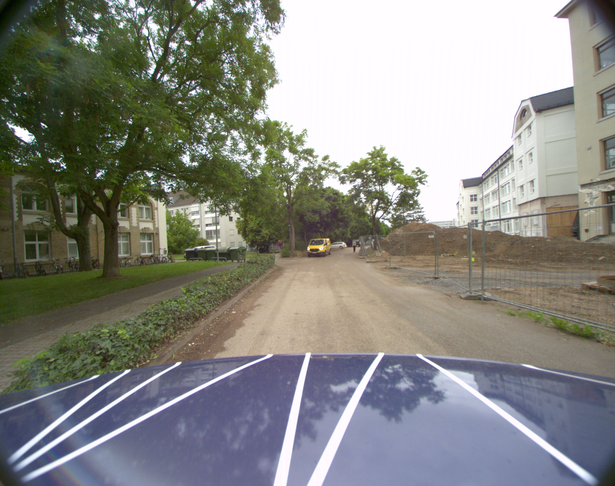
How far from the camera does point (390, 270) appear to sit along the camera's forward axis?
39.8 feet

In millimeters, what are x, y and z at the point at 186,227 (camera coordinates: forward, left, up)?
(38957, 22050, 3279)

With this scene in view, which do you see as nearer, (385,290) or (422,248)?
(385,290)

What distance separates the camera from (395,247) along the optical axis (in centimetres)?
2473

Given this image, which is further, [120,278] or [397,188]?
[397,188]

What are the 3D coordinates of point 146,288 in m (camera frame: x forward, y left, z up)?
(8.32, 6.23, -1.66)

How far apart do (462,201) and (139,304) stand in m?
88.2

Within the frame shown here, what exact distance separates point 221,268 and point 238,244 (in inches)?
1584

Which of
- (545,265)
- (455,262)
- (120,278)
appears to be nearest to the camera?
(120,278)

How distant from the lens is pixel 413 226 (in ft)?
116

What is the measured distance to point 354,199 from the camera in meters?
25.1

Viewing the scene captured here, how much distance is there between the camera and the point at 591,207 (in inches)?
713

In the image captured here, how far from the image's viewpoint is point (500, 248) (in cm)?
1507

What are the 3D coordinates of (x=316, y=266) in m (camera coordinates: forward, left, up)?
(15.47, -0.58, -1.50)

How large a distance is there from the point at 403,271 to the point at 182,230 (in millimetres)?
37325

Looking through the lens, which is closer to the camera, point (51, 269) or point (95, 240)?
point (51, 269)

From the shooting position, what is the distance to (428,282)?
28.5ft

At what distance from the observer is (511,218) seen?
45.1 meters

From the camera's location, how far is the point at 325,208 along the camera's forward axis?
91.6 ft

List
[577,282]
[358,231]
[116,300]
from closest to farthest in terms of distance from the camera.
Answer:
1. [116,300]
2. [577,282]
3. [358,231]

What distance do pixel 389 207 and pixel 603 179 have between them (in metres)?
16.3

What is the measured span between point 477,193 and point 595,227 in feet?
193

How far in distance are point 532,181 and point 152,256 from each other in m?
48.9
